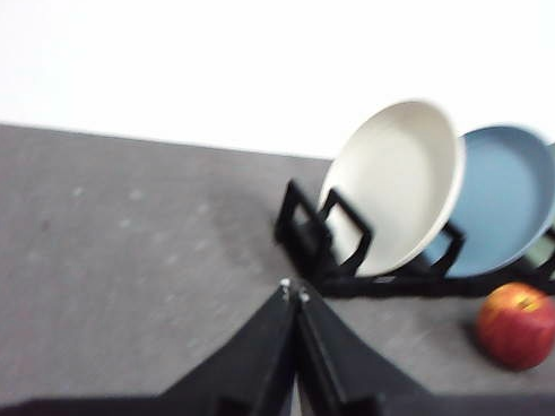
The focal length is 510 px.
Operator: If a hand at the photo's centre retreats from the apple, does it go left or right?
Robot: Left
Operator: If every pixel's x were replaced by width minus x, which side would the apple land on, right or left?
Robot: Left
